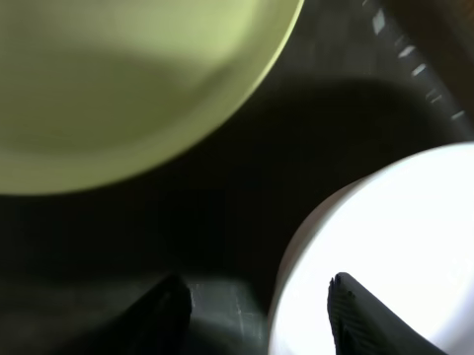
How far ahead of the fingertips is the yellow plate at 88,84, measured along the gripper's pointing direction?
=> about 4.9 centimetres
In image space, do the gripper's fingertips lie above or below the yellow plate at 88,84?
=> below
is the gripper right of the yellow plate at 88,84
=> yes
